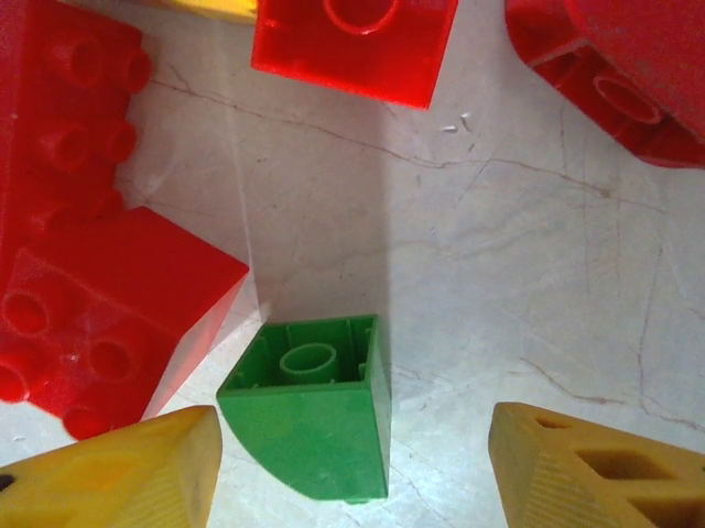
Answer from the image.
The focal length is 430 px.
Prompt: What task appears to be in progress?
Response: Picking up toy bricks

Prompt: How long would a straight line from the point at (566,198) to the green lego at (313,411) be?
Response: 0.072 m

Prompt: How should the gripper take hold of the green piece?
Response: The jaws should close gently on opposite sides of the green piece.

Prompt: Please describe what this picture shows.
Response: The picture shows red and green plastic toy bricks, with part of a yellow object at the top, on a pale, veined surface, with two yellow gripper jaws at the lower edge.

